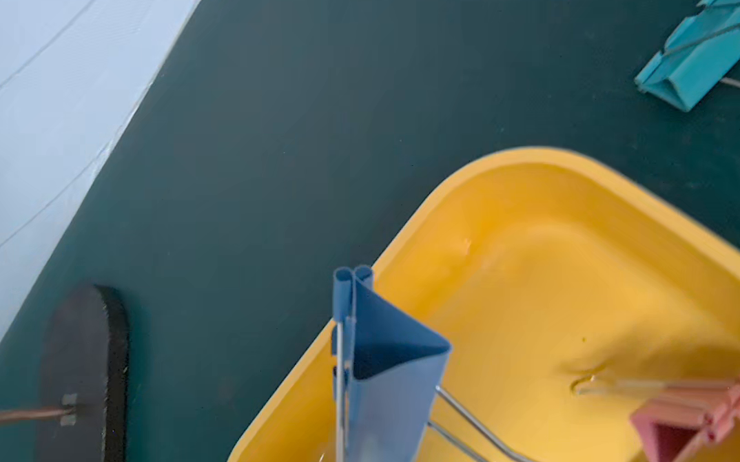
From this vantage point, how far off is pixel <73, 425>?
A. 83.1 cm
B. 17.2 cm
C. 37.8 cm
C
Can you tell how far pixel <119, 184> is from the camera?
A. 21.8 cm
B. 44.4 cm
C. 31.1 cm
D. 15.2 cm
B
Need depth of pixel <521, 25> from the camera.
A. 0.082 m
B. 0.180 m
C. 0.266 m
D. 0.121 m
C
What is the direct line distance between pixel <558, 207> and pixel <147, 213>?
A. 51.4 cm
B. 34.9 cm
B
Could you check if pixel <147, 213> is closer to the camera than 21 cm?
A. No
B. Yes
A
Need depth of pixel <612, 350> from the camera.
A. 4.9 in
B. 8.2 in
B
